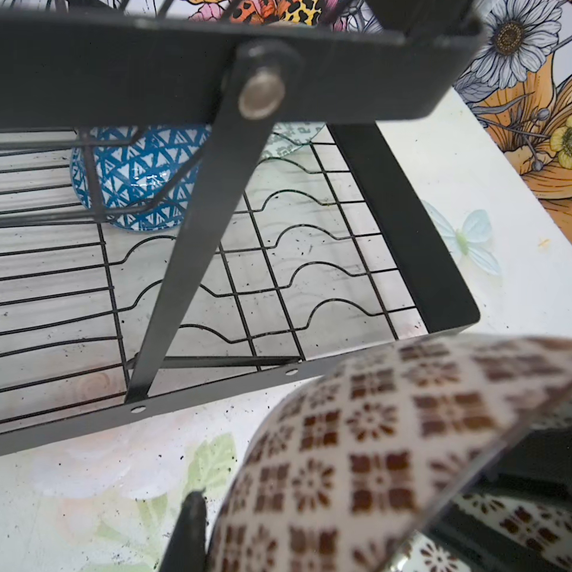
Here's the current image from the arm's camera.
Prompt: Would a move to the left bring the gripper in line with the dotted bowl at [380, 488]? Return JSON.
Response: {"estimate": false}

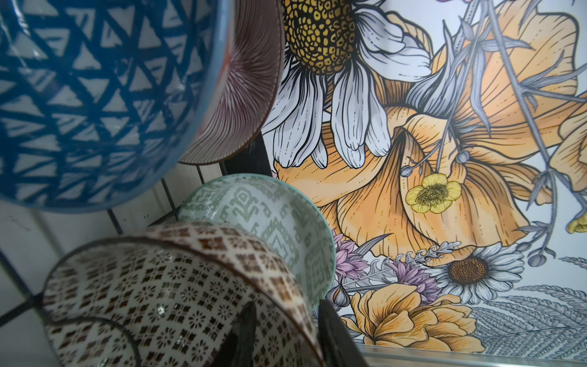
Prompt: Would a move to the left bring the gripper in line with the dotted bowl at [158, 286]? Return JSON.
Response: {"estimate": true}

